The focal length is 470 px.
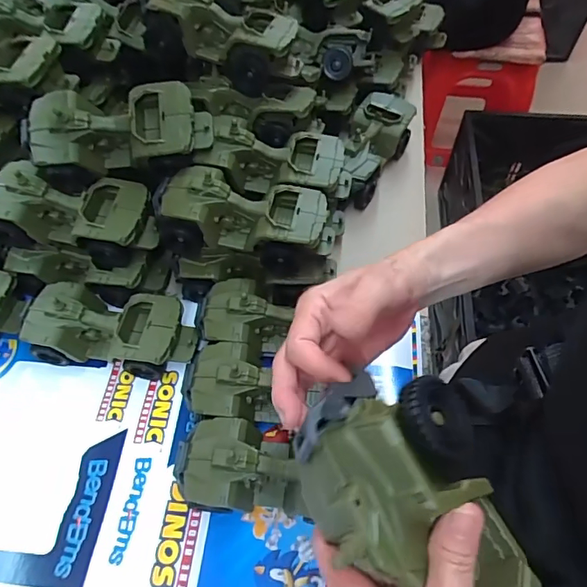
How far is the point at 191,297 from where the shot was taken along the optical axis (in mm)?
579

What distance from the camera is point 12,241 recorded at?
0.532 metres

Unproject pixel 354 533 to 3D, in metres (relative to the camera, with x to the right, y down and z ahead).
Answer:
(0.027, 0.108, 0.210)

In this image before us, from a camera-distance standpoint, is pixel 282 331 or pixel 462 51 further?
pixel 462 51

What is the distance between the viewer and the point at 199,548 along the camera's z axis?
0.451m

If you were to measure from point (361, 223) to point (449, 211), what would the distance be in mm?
732

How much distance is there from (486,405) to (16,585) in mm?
456

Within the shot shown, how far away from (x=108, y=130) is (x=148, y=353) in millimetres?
236

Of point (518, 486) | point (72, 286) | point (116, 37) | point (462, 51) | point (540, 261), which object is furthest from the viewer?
point (462, 51)

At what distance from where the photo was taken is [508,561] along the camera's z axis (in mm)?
221

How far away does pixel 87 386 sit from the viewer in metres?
0.537

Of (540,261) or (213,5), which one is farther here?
(213,5)

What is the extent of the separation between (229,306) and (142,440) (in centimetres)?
17.4

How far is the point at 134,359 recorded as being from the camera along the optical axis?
0.490 meters

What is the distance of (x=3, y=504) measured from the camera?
47.8 centimetres

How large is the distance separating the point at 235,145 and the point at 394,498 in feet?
1.390

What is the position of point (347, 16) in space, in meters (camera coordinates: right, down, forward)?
(0.075, -0.387, 0.652)

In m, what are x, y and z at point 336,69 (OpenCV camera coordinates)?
(0.061, -0.314, 0.654)

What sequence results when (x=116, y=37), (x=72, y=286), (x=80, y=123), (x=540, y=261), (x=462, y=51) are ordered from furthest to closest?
1. (x=462, y=51)
2. (x=116, y=37)
3. (x=72, y=286)
4. (x=80, y=123)
5. (x=540, y=261)

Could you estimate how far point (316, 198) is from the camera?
0.506m

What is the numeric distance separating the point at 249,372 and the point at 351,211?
36.1cm

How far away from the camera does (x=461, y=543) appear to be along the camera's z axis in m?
0.208

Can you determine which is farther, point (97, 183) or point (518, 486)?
point (97, 183)
